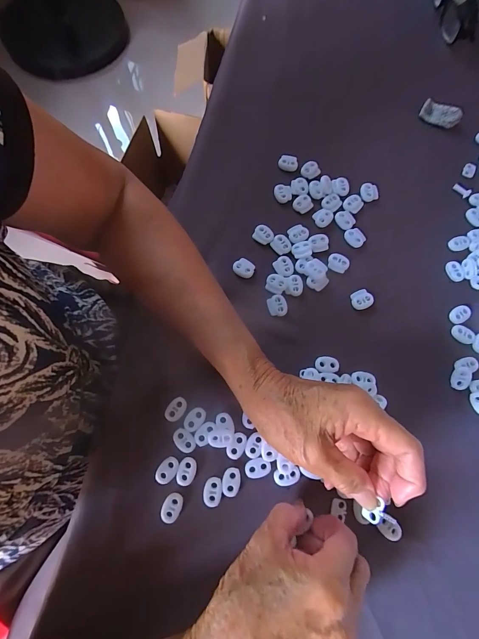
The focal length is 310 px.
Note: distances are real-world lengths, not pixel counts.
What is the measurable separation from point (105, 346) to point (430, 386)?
1.107 ft

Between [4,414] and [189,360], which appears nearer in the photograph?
[4,414]

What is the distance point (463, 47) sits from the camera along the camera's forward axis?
16.32 inches

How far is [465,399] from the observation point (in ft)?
0.963

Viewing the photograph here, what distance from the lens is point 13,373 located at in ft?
0.631

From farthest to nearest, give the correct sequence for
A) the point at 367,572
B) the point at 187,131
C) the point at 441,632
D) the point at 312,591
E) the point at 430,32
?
the point at 187,131 → the point at 430,32 → the point at 441,632 → the point at 367,572 → the point at 312,591

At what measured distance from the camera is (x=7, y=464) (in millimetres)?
203

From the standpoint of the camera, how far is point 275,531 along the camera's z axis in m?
0.225

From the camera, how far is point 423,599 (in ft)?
0.824

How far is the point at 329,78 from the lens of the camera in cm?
45.8

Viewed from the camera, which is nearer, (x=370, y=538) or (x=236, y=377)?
(x=236, y=377)

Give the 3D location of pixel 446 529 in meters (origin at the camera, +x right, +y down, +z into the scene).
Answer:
(0.178, 0.180, 0.265)

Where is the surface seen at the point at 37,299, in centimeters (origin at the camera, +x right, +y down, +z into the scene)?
(-13.9, -1.4, 21.3)

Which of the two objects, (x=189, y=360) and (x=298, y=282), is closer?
(x=298, y=282)

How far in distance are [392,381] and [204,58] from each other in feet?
3.662

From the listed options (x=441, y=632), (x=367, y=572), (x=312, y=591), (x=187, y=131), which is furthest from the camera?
(x=187, y=131)

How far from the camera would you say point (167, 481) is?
26.5cm

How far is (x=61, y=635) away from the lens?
22.6 cm

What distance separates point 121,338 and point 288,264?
205 millimetres

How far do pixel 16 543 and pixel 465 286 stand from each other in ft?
1.634

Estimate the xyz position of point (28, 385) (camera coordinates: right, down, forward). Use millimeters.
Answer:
(-141, 45, 207)

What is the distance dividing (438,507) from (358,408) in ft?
0.517
